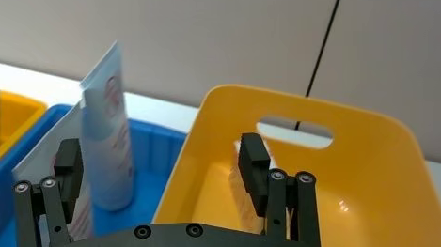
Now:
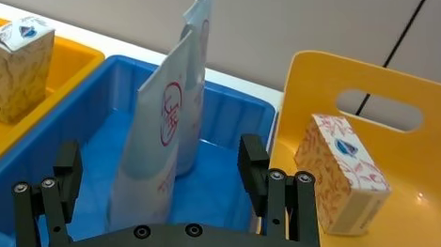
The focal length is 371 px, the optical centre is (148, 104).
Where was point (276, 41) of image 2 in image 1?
[214, 70]
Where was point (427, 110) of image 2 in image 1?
[334, 128]
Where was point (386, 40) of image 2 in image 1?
[307, 62]
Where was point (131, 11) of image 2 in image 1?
[83, 53]
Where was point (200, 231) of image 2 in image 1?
on the gripper
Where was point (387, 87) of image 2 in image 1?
[297, 111]
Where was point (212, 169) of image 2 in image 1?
[150, 199]
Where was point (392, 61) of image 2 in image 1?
[316, 80]
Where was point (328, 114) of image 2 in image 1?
hidden
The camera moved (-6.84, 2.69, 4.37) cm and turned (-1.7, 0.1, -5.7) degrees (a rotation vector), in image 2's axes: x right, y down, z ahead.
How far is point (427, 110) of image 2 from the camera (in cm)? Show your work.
Match in image 1: (334, 128)
Lens distortion: small
Corrected for the turn = (334, 128) rotated by (1.7, -0.1, 5.7) degrees = (330, 135)
Disparity in x = 330 − 427 = -97 px
Pixels from centre = 330 − 148 = 182 px
Depth = (focal length × move right − pixels from centre × move ahead) ÷ disparity = (371 × (-6.84) − 182 × 4.37) ÷ (-97) = (-2537.64 − 795.34) ÷ (-97) = -3332.98 ÷ (-97) = 34.4 cm
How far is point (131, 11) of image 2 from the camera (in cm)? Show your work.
Match in image 1: (83, 53)
Lens distortion: small
Corrected for the turn = (83, 53) rotated by (1.7, -0.1, 5.7) degrees = (88, 35)
Disparity in x = 88 − 131 = -43 px
Pixels from centre = 88 − 148 = -60 px
Depth = (focal length × move right − pixels from centre × move ahead) ÷ disparity = (371 × (-6.84) − (-60) × 4.37) ÷ (-43) = (-2537.64 − (-262.2)) ÷ (-43) = -2275.44 ÷ (-43) = 52.9 cm
